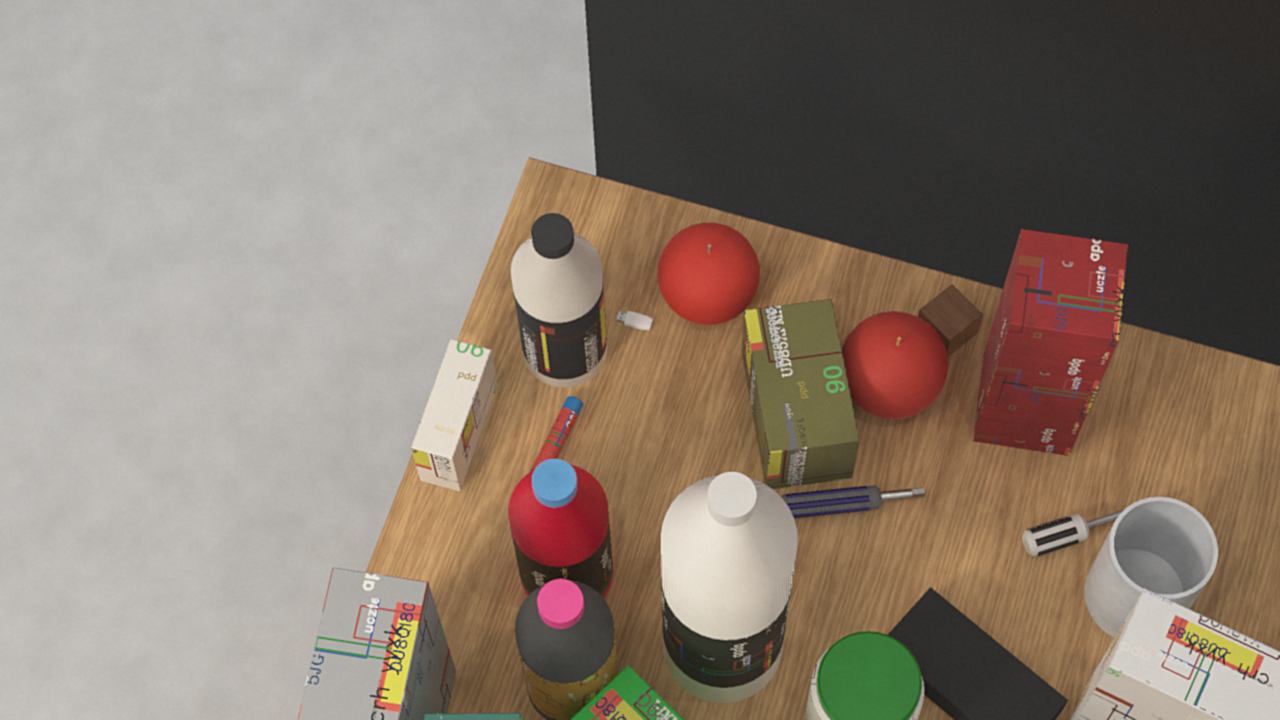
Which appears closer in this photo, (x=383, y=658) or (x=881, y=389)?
(x=383, y=658)

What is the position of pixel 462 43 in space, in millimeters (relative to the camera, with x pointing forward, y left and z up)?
(2630, 208, 371)

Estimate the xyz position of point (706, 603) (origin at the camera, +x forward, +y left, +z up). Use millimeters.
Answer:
(1435, -42, -156)

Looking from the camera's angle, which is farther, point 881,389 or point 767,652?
point 881,389

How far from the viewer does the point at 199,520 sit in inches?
94.08

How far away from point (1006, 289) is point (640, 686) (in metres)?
0.39

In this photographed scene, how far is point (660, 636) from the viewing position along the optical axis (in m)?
1.66

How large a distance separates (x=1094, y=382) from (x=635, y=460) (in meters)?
0.35

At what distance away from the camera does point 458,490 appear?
170.7 cm

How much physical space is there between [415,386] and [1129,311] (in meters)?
0.79

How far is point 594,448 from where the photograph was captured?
1.72 meters

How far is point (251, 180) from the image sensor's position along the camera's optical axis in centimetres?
255.9

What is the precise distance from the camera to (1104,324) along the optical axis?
60.04 inches

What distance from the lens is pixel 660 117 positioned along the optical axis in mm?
2057

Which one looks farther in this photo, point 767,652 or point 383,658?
point 767,652

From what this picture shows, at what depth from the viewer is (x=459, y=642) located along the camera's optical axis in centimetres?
166.0

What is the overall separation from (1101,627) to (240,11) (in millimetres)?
1423

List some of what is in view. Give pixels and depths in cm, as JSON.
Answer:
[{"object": "plug", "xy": [635, 320], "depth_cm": 175.9}, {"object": "cube", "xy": [952, 318], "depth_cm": 172.4}]
